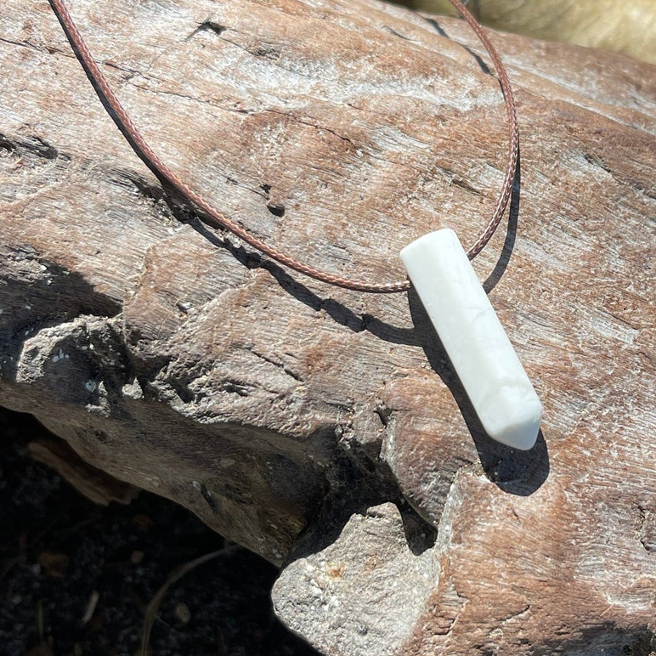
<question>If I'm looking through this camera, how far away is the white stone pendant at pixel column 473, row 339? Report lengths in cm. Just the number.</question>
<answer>27.5</answer>
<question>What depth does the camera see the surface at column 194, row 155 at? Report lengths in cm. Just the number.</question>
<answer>28.1</answer>
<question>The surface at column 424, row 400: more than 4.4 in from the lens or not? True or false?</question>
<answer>True.</answer>
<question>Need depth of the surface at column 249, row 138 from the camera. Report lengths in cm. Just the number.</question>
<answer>28.5</answer>
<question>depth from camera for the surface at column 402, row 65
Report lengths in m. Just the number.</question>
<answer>0.302</answer>
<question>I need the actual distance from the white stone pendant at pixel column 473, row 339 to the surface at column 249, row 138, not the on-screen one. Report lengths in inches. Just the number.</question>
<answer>2.0</answer>
